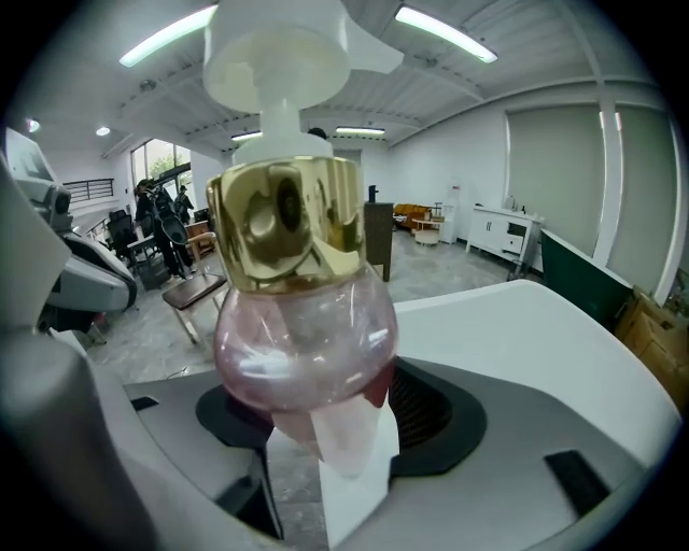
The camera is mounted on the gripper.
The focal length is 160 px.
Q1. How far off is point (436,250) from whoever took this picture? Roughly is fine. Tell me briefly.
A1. The range from the camera to point (436,250) is 2.5 metres.

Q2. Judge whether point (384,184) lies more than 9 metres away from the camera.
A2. no

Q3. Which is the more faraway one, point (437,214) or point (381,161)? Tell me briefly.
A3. Depth comparison of point (437,214) and point (381,161): the farther is point (381,161).

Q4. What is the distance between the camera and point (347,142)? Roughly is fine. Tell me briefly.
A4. The z-distance from the camera to point (347,142) is 4.2 metres.

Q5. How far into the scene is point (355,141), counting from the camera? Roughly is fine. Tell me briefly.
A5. The distance between the lens and point (355,141) is 4.2 metres.

